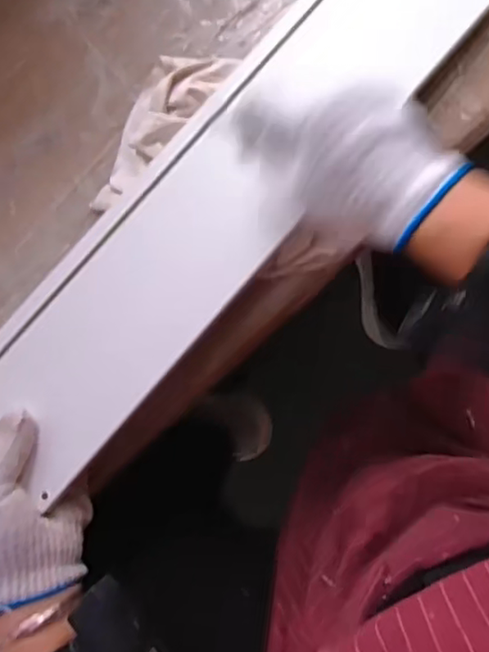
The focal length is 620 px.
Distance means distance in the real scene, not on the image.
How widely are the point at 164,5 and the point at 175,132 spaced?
0.12 meters

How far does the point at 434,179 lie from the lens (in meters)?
0.33

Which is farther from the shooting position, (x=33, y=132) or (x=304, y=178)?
(x=33, y=132)

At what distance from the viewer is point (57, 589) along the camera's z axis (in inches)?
17.74

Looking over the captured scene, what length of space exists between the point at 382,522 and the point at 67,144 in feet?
1.33

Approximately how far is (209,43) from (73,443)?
33.1 centimetres

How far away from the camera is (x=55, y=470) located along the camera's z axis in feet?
1.53

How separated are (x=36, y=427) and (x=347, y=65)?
0.34 m

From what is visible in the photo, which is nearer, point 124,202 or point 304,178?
point 304,178

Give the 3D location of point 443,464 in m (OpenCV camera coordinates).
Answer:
(0.160, 0.109, 0.502)

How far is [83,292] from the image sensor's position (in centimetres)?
47.6

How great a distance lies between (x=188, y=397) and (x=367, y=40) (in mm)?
304

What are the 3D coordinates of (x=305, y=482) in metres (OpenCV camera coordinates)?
(0.064, 0.157, 0.654)

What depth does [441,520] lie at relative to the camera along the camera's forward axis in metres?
0.49

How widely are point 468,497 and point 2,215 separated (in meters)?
0.45

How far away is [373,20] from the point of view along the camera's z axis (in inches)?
17.24

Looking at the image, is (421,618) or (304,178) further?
(304,178)

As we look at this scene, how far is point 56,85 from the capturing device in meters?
0.52

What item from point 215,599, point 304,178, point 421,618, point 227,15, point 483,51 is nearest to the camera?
point 421,618

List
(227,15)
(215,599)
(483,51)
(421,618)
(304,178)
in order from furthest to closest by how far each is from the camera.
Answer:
(215,599), (227,15), (483,51), (304,178), (421,618)

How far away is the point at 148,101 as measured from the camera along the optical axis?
0.49 m

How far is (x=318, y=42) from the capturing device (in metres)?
0.44

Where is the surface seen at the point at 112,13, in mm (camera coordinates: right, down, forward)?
(-113, -267, 508)
